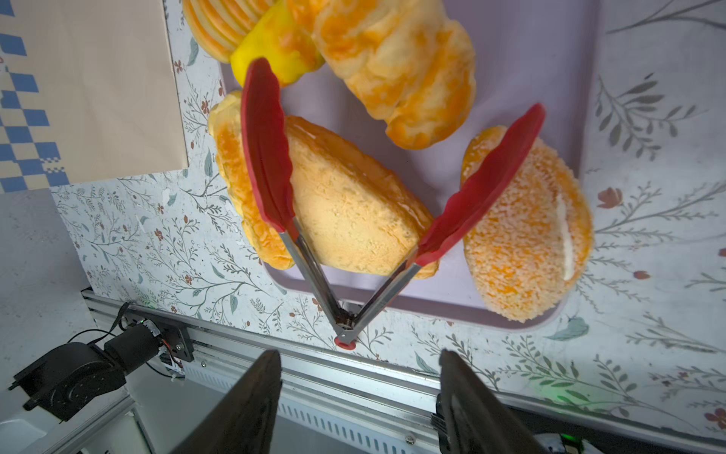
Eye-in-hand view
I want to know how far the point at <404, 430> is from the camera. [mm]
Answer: 272mm
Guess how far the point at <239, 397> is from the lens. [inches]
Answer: 2.7in
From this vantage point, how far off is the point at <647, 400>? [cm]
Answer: 17.2cm
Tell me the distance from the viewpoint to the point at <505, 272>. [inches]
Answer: 5.3in
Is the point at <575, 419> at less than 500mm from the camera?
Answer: yes
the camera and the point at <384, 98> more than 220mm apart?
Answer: no
